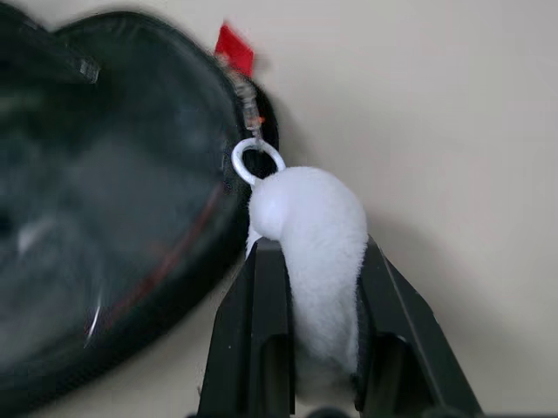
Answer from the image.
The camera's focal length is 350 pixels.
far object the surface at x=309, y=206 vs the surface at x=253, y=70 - The surface at x=253, y=70.
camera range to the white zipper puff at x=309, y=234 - 0.070 m.
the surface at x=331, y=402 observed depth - 0.067 m.
